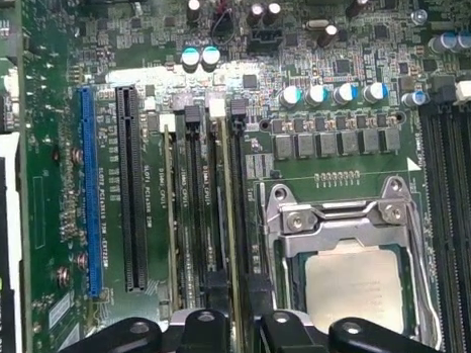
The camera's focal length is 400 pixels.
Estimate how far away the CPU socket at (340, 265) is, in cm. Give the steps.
Actual span ≈ 7.3 cm
Opposite edges: (269, 271), (426, 260)
Apparent span = √((426 − 269)² + (271 − 260)²) = 157 px
Distance from the camera = focal length × actual span / apparent span = 400 × 7.3 / 157 = 18.6 cm
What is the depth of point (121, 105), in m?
0.178
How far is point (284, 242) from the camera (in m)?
0.179
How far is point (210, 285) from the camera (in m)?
0.135
